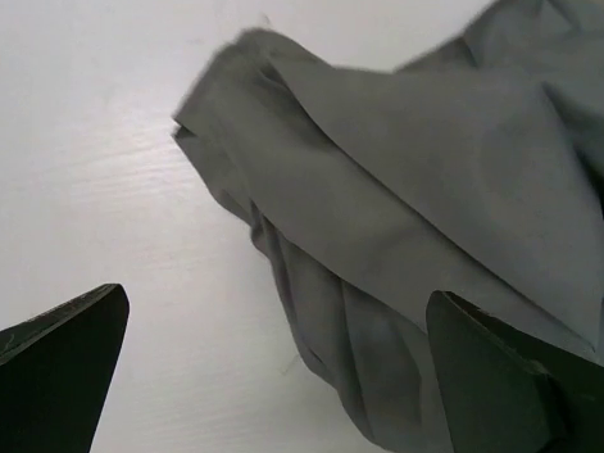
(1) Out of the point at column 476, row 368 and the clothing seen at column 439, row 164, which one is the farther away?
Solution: clothing seen at column 439, row 164
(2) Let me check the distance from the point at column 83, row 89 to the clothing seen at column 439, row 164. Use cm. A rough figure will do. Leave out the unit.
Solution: 25
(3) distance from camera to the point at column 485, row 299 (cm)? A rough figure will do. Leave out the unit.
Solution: 27
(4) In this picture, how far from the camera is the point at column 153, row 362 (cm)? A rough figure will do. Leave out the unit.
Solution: 35
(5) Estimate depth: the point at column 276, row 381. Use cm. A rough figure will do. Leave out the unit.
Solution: 35
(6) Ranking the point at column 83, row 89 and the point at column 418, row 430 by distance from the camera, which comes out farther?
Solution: point at column 83, row 89
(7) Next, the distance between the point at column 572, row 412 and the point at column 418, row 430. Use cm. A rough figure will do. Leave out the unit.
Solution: 25
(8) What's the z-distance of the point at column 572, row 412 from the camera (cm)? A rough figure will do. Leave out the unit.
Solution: 7
